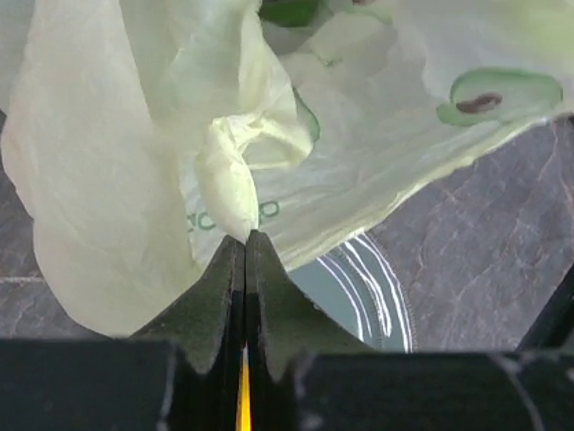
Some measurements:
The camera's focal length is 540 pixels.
- Which has the lower depth value, the surface at 239,310 or the surface at 517,194? Reply in plain English.
- The surface at 239,310, I think.
- What depth would a depth sensor at the camera report for the surface at 540,343? Reply in plain English.
- That's 0.505m.
- For this image, determine the depth of the surface at 184,336. Reply in plain English.
- I'd estimate 0.081m.
- the surface at 508,315 further than 0.37m from cam
(yes/no)
- Yes
- From the camera's point of view, is the surface at 482,301 more than 0.66m away? (yes/no)
- No
- Guess how far the surface at 538,316 is from the lens. Reply in plain English.
- It's 0.506m away.
- If I drew a straight line from the surface at 239,310 to the surface at 482,301, how long would it be? Reply in plain English.
- Estimated: 0.415m.
